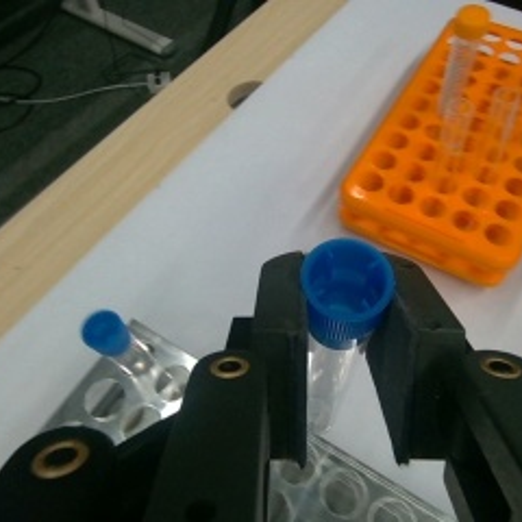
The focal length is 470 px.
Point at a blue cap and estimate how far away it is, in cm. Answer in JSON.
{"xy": [346, 272], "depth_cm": 9.9}
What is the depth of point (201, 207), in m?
0.376
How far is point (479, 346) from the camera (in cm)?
31.4
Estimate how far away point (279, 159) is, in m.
0.401
